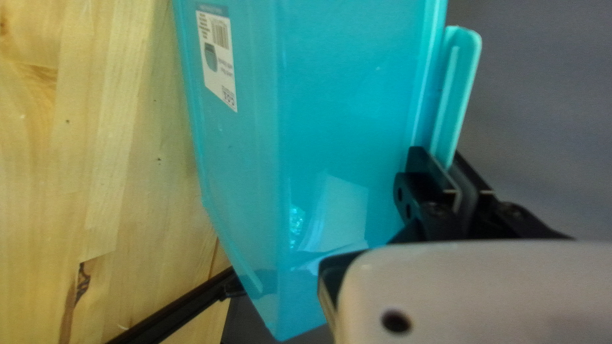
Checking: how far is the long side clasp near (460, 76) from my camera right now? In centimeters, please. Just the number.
13.2
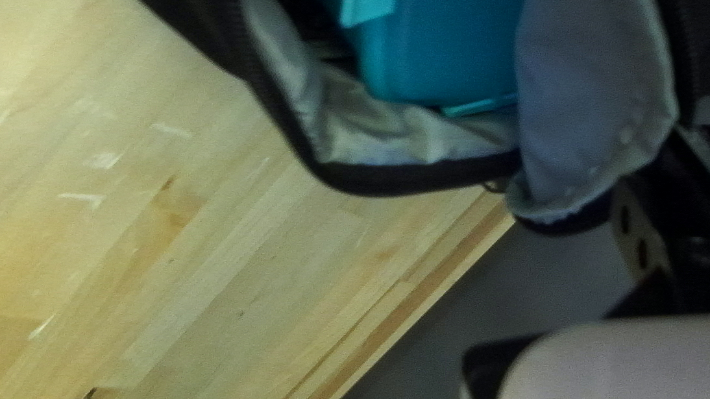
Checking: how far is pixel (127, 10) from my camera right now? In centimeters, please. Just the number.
27.4
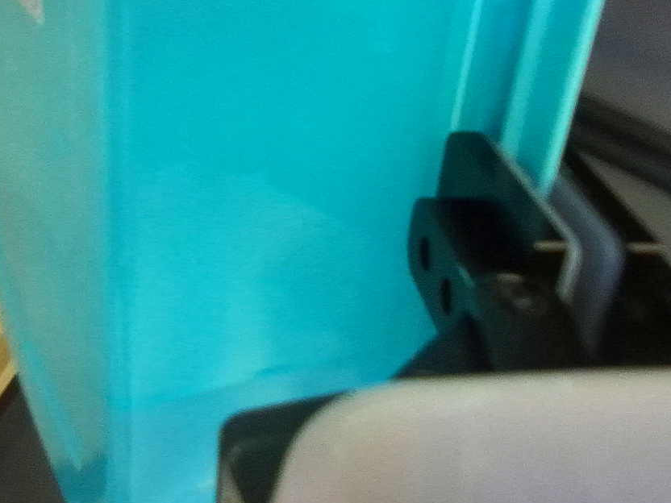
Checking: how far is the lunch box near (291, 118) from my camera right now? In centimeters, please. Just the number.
14.9
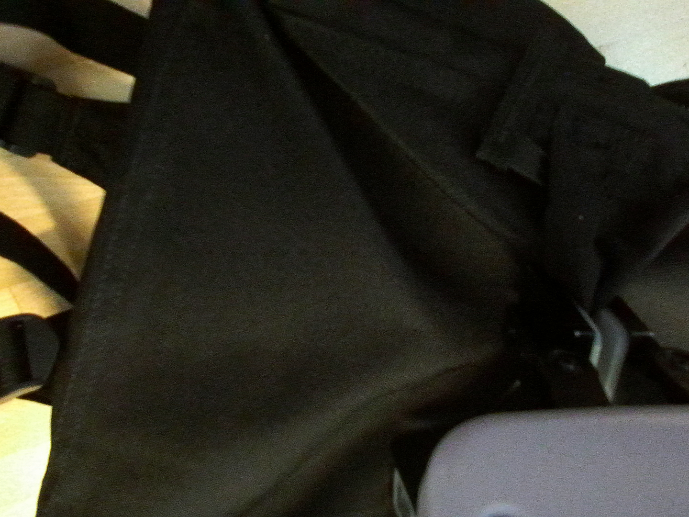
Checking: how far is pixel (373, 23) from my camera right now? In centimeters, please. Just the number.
19.1
